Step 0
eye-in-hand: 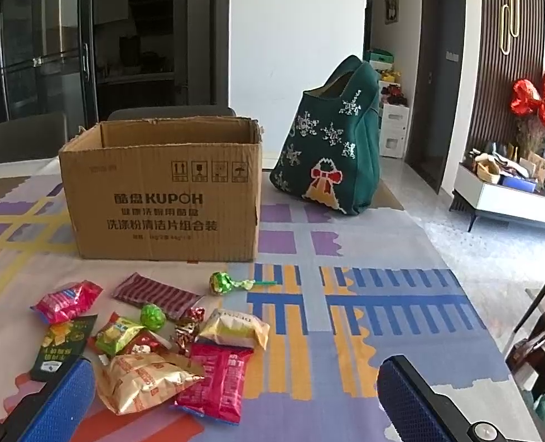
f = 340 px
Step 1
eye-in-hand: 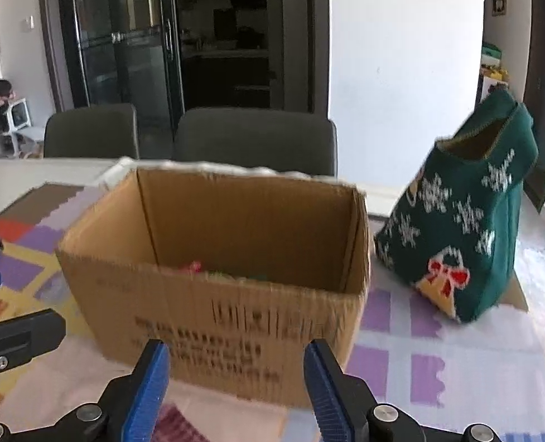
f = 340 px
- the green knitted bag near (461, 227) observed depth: 32 cm
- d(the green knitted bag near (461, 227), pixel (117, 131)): 88 cm
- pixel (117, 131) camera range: 88 cm
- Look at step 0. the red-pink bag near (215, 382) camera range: 24 cm
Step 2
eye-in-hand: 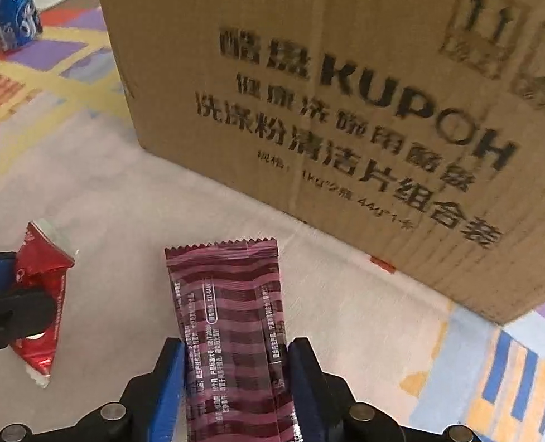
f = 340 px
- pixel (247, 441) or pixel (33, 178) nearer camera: pixel (247, 441)
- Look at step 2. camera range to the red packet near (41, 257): 10 cm
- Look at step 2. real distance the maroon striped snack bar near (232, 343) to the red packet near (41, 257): 7 cm
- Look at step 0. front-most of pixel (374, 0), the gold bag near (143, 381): the gold bag near (143, 381)
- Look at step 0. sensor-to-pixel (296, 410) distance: 24 cm
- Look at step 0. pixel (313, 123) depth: 51 cm
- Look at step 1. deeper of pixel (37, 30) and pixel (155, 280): pixel (37, 30)
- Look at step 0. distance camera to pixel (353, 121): 51 cm
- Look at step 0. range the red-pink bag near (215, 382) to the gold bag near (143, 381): 6 cm
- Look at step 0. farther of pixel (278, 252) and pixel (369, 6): pixel (369, 6)
